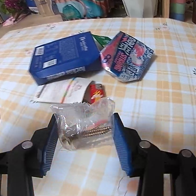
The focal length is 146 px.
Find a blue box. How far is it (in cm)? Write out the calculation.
Pixel: (62, 58)
Endpoints: (28, 67), (98, 49)
Apparent size = √((98 − 28)² + (67 − 49)²) = 72 px
Actual size ≈ 15.2 cm
Distance from the camera = focal length × actual size / apparent size = 146 × 15.2 / 72 = 30.8 cm
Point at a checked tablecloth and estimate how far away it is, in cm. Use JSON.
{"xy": [191, 109], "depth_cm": 19.2}
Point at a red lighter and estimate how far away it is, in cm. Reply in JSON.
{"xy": [96, 93], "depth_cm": 24.9}
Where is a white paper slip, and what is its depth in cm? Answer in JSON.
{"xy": [62, 92], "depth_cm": 26.0}
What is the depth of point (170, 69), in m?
0.262
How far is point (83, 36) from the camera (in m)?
0.339
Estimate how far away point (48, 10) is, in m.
0.751
